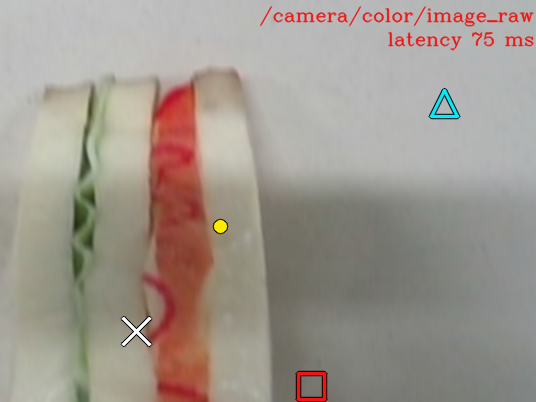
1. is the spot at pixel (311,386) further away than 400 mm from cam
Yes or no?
no
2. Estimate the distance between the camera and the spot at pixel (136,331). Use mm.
146
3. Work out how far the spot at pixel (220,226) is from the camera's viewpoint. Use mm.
162
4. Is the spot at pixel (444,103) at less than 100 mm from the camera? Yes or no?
no
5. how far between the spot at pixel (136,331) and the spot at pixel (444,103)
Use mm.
100
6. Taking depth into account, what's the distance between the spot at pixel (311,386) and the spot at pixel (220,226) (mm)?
68
